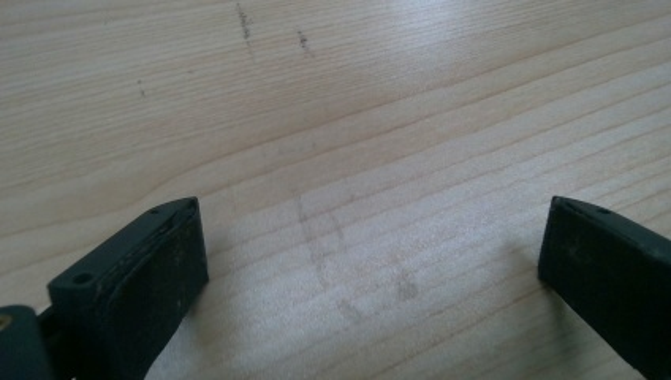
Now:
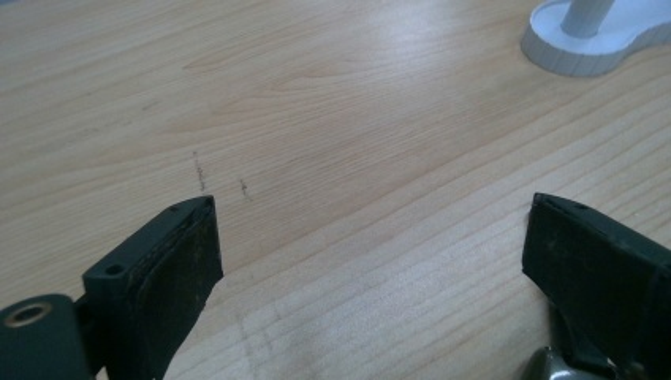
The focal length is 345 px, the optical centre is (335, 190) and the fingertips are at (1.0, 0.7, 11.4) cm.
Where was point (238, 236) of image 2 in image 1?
[294, 95]
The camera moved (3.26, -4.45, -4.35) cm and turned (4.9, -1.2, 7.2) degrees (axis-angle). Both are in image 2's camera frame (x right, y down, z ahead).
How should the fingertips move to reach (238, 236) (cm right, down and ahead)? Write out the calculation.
Same point in image 1: (294, 95)
Lens distortion: small
With the camera's turn undone = (294, 95) rotated by (-4.9, 1.2, -7.2) degrees = (292, 131)
Parallax in y = 131 − 236 = -105 px
Pixels from centre = 131 − 190 = -59 px
Depth = (focal length × move down − pixels from centre × move ahead) ÷ parallax = (345 × (-4.45) − (-59) × (-4.35)) ÷ (-105) = (-1535.25 − 256.65) ÷ (-105) = -1791.9 ÷ (-105) = 17.1 cm
Right of the camera = (x − centre x) × depth ÷ focal length = (238 − 335) × 17.1 ÷ 345 = -4.8 cm
Down from the camera = (y − centre y) × depth ÷ focal length = (236 − 190) × 17.1 ÷ 345 = 2.3 cm
From the fingertips = (right, down, depth) − fingertips = (-4.8, 2.3, 17.1) − (1.0, 0.7, 11.4) = (-5.8, 1.6, 5.7) cm
Would closing now pinch that exact spot? no
